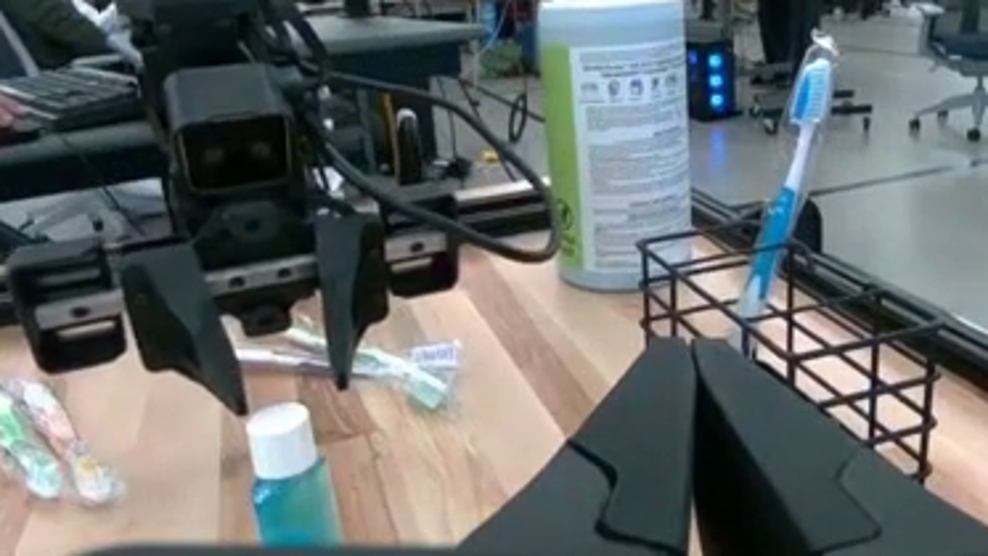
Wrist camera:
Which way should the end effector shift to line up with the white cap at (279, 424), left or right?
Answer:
Left, as far as I can tell.
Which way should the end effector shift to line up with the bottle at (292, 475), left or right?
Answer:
Left, as far as I can tell.
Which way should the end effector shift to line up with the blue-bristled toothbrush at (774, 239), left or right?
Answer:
Right, as far as I can tell.
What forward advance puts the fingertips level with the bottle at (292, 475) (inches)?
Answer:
I'd say 5.7 in.
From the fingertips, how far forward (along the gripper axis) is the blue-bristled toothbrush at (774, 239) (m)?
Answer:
The blue-bristled toothbrush at (774, 239) is 0.316 m ahead.
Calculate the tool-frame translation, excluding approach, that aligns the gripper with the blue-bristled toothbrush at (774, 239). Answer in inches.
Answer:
You'd move 2.9 in to the right and 4.3 in down.
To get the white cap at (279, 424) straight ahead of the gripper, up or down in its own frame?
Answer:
In the tool frame, pointing straight at the white cap at (279, 424) requires the gripper to move down.
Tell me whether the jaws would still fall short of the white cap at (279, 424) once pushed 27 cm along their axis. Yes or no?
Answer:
no
